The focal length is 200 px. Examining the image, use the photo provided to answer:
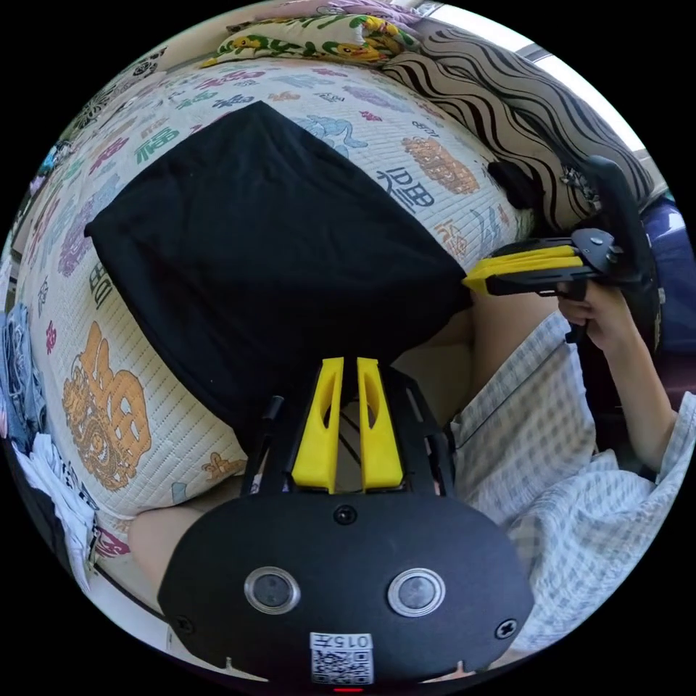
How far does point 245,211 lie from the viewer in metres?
0.143

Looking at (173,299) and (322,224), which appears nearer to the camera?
(173,299)

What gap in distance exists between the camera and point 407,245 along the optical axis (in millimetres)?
205

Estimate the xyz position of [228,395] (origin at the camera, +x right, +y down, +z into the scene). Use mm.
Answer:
(-108, 35, 160)

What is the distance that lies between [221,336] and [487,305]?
359mm

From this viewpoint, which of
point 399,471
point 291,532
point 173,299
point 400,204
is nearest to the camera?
point 291,532

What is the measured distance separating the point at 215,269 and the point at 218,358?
0.076 m

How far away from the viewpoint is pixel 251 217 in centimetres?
14.6

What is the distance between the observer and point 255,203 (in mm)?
145

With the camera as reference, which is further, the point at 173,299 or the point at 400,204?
the point at 400,204

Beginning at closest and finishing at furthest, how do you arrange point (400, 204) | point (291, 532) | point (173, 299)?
point (291, 532)
point (173, 299)
point (400, 204)

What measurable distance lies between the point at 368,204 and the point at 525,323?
254 millimetres

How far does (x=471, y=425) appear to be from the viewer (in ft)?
0.839

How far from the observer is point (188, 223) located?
4.90 inches

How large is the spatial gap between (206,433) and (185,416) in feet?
0.095

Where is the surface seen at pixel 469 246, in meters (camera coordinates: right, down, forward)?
(0.205, -0.187, 0.287)

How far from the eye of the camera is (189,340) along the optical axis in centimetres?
14.3

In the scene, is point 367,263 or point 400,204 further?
point 400,204

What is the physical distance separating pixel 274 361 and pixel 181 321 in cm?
9.2

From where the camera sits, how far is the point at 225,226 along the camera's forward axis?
138 millimetres

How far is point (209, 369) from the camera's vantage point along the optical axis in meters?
0.152

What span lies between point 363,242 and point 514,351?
0.239 m

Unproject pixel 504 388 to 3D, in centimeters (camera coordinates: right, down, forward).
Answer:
(20.4, 4.3, 22.3)
